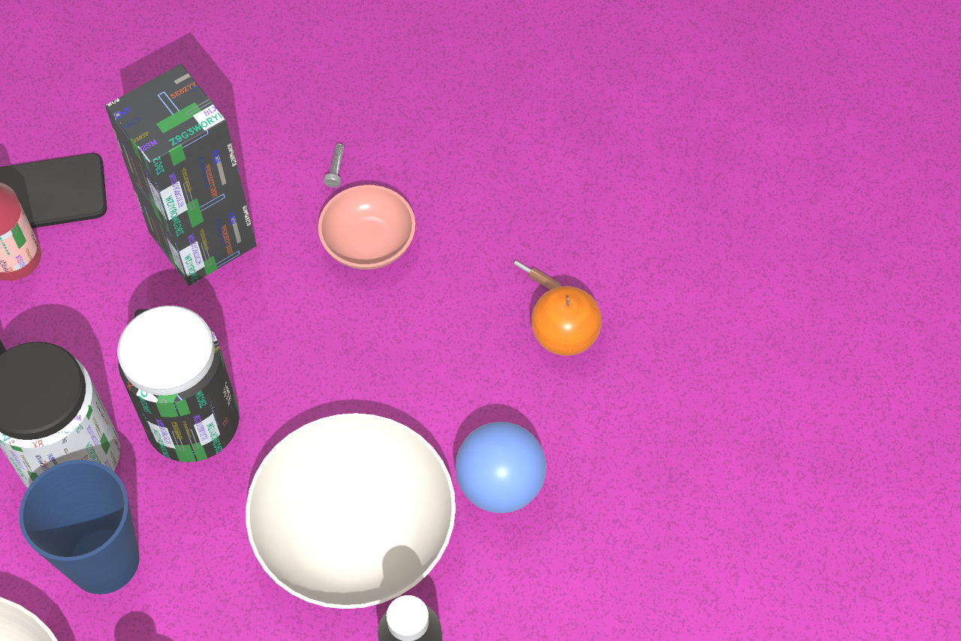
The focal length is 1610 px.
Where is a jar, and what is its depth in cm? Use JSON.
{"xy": [51, 411], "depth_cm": 121.4}
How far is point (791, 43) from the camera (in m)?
1.55
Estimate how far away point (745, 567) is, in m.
1.29
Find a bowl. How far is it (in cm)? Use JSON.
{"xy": [350, 510], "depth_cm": 131.2}
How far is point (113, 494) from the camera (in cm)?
124.5
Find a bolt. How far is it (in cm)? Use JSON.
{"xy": [333, 176], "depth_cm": 145.8}
